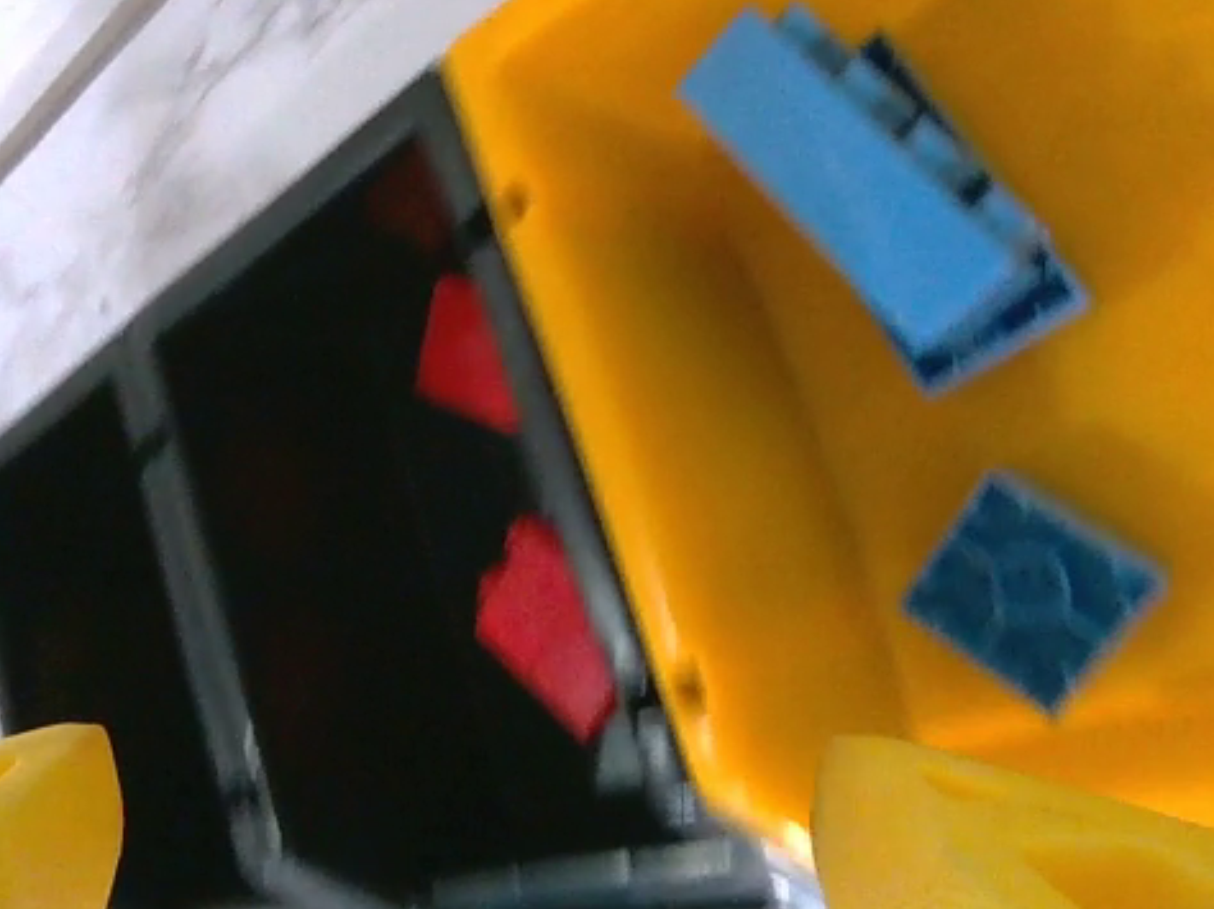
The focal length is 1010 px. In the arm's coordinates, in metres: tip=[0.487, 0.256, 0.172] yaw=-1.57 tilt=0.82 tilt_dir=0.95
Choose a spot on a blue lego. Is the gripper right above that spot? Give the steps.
Blue lego: pixel (872, 195)
Spot straight below the gripper: (919, 593)
Gap right in the image ≈ 0.004 m
Gap up in the image ≈ 0.069 m
Image right, in the arm's axes = (cos(yaw), sin(yaw)) = (cos(-1.57), sin(-1.57)) = (0.001, -1.000)
Image up, in the arm's axes = (-sin(yaw), cos(yaw)) = (1.000, 0.001)
Move = gap right × image right + gap up × image up = 0.004 × (0.001, -1.000) + 0.069 × (1.000, 0.001) = (0.069, -0.004) m
Goal = tip + move = (0.487, 0.256) + (0.069, -0.004) = (0.556, 0.252) m
Distance to move = √(0.069² + (-0.004)²) = 0.069 m
Lined up (within 0.02 m)? 0.069 ≥ 0.02, so no
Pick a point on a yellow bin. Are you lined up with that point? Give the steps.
Yellow bin: pixel (667, 413)
Spot straight below the gripper: (919, 593)
Gap right in the image ≈ -0.030 m
Gap up in the image ≈ 0.034 m
Image right, in the arm's axes = (cos(yaw), sin(yaw)) = (cos(-1.57), sin(-1.57)) = (0.001, -1.000)
Image up, in the arm's axes = (-sin(yaw), cos(yaw)) = (1.000, 0.001)
Move = gap right × image right + gap up × image up = -0.030 × (0.001, -1.000) + 0.034 × (1.000, 0.001) = (0.034, 0.030) m
Goal = tip + move = (0.487, 0.256) + (0.034, 0.030) = (0.521, 0.286) m
Distance to move = √(0.034² + 0.030²) = 0.045 m
Lined up (within 0.02 m)? 0.045 ≥ 0.02, so no
